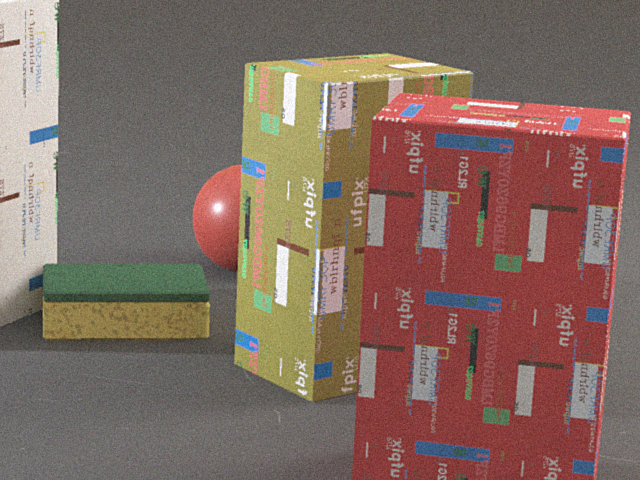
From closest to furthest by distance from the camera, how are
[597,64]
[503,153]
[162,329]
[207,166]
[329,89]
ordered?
1. [503,153]
2. [329,89]
3. [162,329]
4. [207,166]
5. [597,64]

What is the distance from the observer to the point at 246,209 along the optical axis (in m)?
0.846

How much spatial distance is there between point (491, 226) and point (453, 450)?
95 mm

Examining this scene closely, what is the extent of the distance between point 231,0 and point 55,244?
4.861 ft

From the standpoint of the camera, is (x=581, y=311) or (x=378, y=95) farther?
(x=378, y=95)

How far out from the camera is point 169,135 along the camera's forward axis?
1.440 m

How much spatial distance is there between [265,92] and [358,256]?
9.0cm

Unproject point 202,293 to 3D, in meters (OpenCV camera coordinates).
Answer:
(-0.062, 0.028, 0.900)

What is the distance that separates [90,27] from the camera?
6.749ft

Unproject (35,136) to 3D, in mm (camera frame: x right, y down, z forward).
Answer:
(-152, -55, 914)

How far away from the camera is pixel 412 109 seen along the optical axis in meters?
0.691

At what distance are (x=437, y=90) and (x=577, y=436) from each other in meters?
0.212

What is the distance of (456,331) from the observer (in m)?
0.683

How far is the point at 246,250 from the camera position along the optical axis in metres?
0.850

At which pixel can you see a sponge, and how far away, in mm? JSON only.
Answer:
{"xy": [125, 302], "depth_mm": 895}

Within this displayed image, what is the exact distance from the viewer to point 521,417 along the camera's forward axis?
68.6 centimetres

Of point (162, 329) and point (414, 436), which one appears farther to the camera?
point (162, 329)

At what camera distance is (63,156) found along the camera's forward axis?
133.9cm
